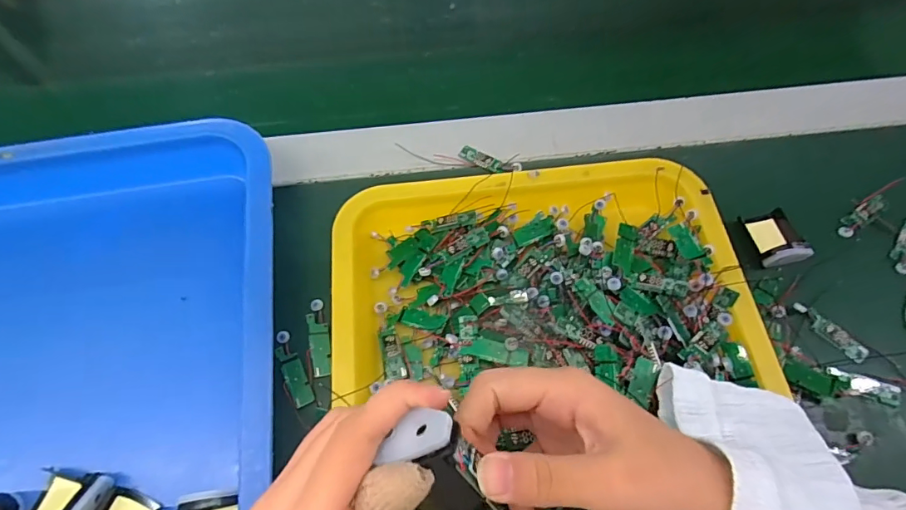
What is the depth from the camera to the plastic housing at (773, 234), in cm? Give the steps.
Edge pixels: (773, 209), (798, 262)
True span parallel to the image plane ≈ 4.2 cm
Span in the image = sqrt((798 - 773)^2 + (262 - 209)^2) = 59 px
Focal length ≈ 470 px
Depth = focal length * true span / span in the image = 470 * 4.2 / 59 = 33.5 cm
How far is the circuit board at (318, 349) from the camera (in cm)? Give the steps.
Edge pixels: (314, 313), (320, 377)
True span parallel to the image plane ≈ 4.4 cm
Span in the image = sqrt((320 - 314)^2 + (377 - 313)^2) = 64 px
Depth = focal length * true span / span in the image = 470 * 4.4 / 64 = 32.3 cm
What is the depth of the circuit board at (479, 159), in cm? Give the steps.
Edge pixels: (460, 151), (505, 171)
True span parallel to the image plane ≈ 3.9 cm
Span in the image = sqrt((505 - 460)^2 + (171 - 151)^2) = 49 px
Depth = focal length * true span / span in the image = 470 * 3.9 / 49 = 37.4 cm
